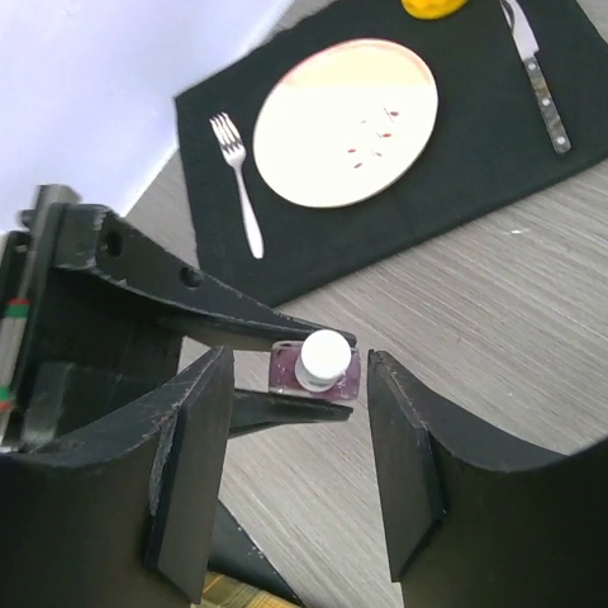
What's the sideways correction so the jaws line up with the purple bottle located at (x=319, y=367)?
7 millimeters to the right
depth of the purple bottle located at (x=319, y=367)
approx. 150 millimeters
